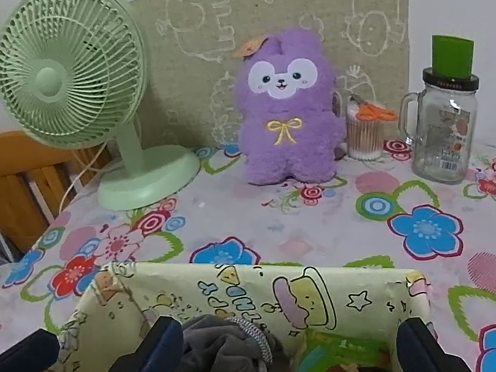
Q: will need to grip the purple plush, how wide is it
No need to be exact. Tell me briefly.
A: The true width of the purple plush is 12 cm.
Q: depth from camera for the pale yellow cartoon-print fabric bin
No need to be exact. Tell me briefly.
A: Measured from the camera, the pale yellow cartoon-print fabric bin is 18 cm away.
